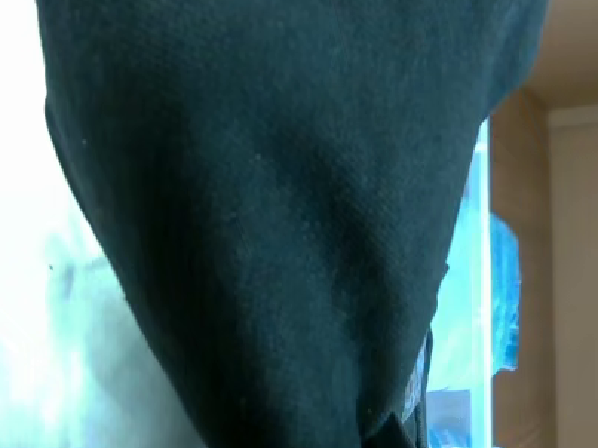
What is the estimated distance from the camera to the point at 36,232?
15.4cm

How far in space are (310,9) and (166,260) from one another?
0.043m

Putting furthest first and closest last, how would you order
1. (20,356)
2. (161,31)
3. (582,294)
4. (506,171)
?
1. (582,294)
2. (506,171)
3. (20,356)
4. (161,31)

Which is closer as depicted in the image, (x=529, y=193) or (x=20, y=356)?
(x=20, y=356)

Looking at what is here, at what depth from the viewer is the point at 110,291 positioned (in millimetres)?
170

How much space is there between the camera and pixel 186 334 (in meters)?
0.072

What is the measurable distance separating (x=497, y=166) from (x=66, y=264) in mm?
553

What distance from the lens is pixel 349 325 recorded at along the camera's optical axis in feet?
0.258

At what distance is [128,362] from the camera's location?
173 millimetres

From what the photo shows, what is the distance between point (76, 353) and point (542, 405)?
0.702 metres

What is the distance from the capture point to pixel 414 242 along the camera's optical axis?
0.085 metres

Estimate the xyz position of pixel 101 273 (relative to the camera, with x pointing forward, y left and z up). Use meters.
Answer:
(0.168, 0.067, -0.017)

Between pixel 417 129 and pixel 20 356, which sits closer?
pixel 417 129

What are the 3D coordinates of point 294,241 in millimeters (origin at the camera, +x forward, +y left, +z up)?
(74, 1, -3)

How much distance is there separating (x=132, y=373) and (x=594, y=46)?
2.099 feet

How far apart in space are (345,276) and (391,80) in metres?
0.034

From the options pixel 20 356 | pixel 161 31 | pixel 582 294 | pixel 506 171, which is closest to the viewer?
pixel 161 31

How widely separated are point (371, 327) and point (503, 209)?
0.582 meters

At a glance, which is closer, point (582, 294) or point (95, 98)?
point (95, 98)

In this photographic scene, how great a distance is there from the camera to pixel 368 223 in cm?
7.8

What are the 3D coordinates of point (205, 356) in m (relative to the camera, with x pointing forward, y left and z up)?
(0.071, 0.014, -0.020)

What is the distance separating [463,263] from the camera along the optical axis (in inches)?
8.47

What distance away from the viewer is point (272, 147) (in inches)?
2.83
